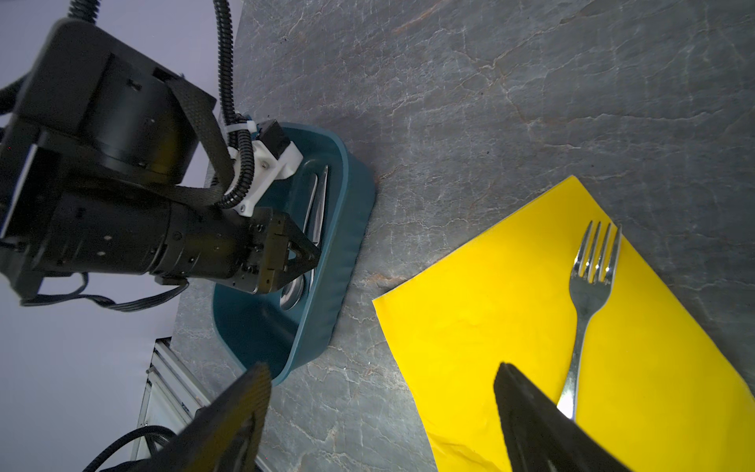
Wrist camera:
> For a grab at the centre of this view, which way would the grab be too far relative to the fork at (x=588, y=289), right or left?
Left
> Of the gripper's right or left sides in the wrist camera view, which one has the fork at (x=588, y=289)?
Right
